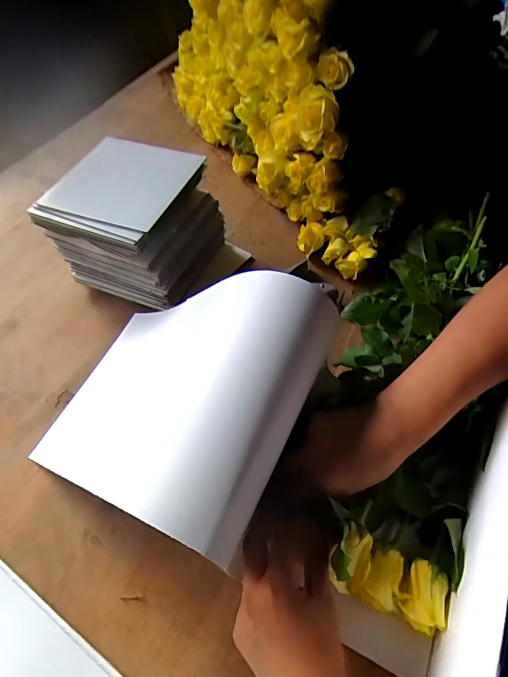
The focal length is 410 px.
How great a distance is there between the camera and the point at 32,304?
0.567 meters

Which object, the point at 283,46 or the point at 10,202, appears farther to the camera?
the point at 10,202

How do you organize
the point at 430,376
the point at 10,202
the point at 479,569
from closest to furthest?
the point at 479,569, the point at 430,376, the point at 10,202

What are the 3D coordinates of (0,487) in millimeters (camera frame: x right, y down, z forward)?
(-263, 155, 423)

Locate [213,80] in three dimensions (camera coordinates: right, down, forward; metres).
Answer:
(-0.070, -0.449, 0.712)

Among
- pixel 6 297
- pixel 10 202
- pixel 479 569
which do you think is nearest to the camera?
pixel 479 569

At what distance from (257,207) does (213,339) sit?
0.383 metres

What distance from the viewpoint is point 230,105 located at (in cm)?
69.5

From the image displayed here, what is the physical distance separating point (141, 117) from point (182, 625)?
90.8 cm

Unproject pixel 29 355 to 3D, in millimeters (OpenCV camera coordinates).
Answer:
(-285, 21, 520)

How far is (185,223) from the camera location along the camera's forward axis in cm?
55.3

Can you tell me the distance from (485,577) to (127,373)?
35.5 cm

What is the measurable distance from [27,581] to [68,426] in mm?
144

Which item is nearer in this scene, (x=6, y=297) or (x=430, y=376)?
(x=430, y=376)

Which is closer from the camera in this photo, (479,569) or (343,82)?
(479,569)

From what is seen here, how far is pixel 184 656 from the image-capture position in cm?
34.6

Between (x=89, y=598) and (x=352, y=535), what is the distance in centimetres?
24.4

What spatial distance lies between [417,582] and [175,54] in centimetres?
105.3

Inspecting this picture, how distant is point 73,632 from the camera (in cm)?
34.9

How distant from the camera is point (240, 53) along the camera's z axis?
23.74 inches

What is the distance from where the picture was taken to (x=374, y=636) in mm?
312

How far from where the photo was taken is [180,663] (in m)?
0.343

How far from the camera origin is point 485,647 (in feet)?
0.734
